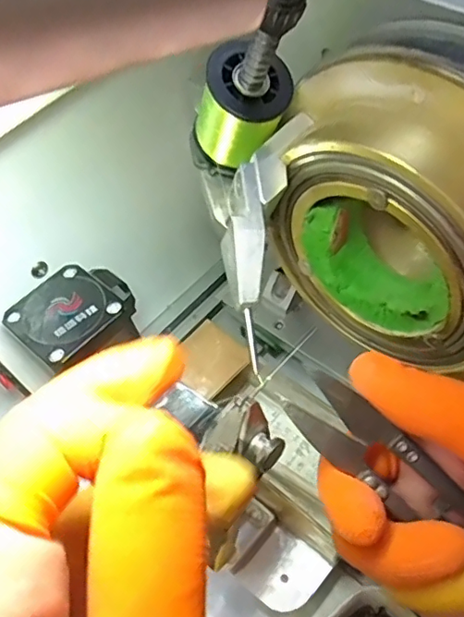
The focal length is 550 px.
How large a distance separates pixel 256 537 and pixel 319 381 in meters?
0.132

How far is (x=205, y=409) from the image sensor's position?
0.190 meters

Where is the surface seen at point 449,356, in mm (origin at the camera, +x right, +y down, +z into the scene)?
(77, 17, 189)

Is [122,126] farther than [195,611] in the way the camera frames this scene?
Yes

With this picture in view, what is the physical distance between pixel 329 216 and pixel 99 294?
0.359 feet

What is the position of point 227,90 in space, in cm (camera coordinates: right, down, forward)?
(-0.1, -6.5, 17.9)

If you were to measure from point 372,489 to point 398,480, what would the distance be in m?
0.021

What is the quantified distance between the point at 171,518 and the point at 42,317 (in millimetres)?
168

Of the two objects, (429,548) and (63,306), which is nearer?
(429,548)

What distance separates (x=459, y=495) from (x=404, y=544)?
25mm

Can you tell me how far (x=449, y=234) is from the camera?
0.154 m

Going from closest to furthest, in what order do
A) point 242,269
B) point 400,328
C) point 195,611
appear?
point 195,611 → point 242,269 → point 400,328

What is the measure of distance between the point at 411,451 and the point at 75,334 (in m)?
0.146

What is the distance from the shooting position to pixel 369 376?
156mm

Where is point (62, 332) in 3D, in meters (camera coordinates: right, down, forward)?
(-0.070, 0.011, 0.239)

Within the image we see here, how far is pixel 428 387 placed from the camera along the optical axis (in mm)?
150

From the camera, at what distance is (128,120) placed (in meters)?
0.263

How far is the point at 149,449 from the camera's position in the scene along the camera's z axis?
9.9 centimetres

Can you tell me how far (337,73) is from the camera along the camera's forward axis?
0.173 m

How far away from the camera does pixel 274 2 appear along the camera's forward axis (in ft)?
0.493

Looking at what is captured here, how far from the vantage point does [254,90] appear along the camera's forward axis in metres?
0.183

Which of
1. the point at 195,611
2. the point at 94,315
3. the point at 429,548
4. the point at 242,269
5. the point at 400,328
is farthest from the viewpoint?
the point at 94,315

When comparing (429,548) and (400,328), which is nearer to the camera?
(429,548)
